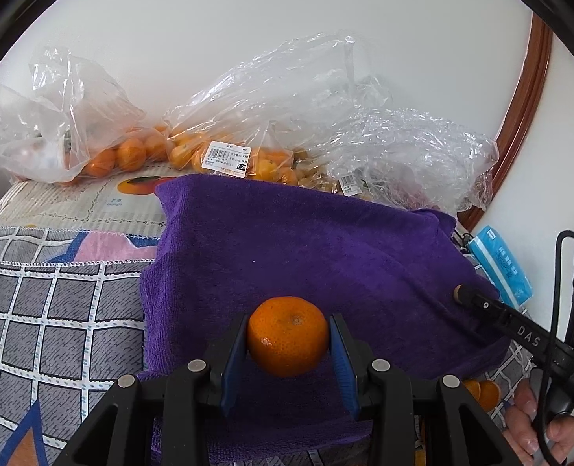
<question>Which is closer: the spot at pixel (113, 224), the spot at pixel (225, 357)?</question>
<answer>spot at pixel (225, 357)</answer>
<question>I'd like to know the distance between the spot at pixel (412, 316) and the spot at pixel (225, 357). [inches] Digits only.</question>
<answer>7.3</answer>
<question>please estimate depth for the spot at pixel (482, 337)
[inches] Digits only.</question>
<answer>7.3</answer>
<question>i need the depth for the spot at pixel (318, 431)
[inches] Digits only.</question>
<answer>3.0</answer>
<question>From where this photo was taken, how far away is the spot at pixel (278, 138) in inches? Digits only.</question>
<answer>11.1</answer>
